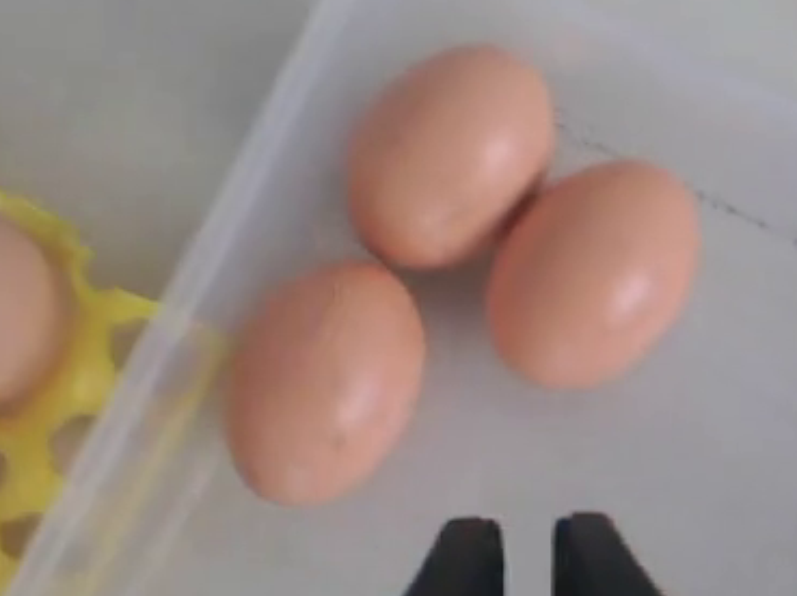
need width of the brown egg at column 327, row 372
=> 4.3 cm
